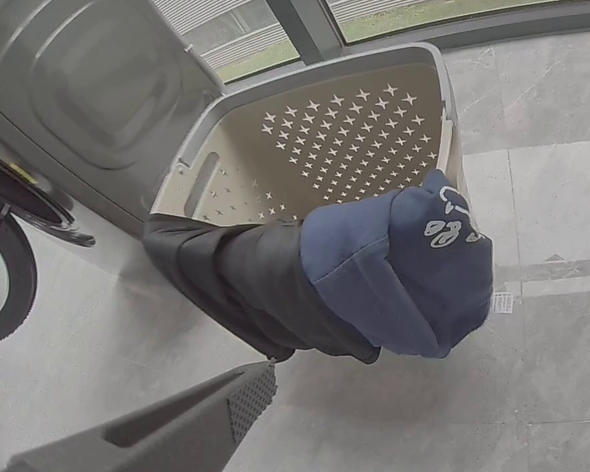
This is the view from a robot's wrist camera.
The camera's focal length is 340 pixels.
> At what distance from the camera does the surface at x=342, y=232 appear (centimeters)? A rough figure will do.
26 cm.
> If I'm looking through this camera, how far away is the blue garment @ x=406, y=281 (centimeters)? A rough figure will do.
26 cm.
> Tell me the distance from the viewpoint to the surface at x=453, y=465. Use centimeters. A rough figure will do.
42 cm.
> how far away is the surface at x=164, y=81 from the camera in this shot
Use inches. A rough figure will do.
26 in.
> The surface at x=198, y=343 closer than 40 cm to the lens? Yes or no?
No.
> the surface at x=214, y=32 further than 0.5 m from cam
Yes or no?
Yes.
